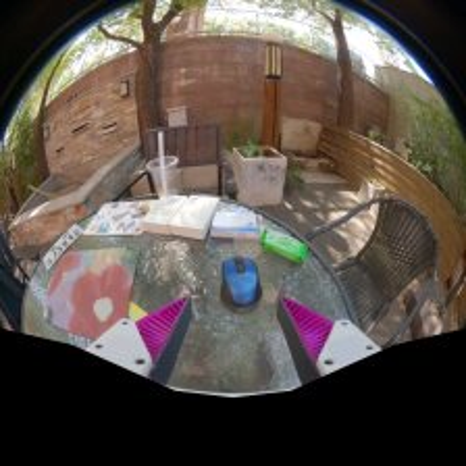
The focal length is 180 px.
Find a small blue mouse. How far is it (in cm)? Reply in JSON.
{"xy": [240, 277], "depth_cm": 26.2}
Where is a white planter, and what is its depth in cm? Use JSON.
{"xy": [261, 182], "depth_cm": 162.1}
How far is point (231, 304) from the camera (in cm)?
25.0
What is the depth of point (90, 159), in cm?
236.5
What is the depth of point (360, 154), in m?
2.005
